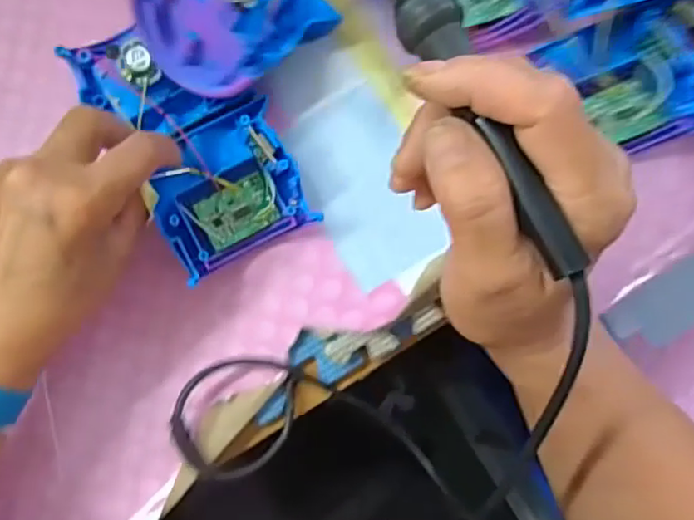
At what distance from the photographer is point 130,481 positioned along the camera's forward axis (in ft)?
1.083

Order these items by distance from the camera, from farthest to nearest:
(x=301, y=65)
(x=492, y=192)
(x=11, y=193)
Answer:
(x=301, y=65)
(x=11, y=193)
(x=492, y=192)

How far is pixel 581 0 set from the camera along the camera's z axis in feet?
1.126

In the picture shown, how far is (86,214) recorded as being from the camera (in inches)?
9.80

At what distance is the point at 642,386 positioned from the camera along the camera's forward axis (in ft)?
1.104

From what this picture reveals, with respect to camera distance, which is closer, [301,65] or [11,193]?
[11,193]

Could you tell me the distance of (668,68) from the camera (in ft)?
1.186

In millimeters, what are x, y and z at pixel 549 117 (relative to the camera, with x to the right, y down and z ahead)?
(61, -44, 209)

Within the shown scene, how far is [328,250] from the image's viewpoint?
358 mm

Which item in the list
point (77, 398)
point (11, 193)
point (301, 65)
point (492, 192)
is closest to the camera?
point (492, 192)

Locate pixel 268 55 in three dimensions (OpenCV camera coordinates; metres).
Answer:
(-0.045, -0.108, 0.324)

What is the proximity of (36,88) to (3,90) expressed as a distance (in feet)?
0.078

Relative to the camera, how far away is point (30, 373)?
26.9 centimetres

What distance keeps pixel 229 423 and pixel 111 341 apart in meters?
0.089

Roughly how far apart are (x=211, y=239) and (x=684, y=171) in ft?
0.902

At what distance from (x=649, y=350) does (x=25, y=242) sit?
0.532m

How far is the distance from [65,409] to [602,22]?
36.3 cm

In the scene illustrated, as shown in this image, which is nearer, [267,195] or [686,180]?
[267,195]

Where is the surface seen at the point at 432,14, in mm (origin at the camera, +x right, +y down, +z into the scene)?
(27, -86, 230)

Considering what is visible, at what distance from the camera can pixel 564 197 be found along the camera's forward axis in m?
0.222

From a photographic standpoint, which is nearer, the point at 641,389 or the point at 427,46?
the point at 427,46

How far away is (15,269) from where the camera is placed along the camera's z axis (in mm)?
249

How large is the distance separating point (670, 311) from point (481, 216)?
0.437m
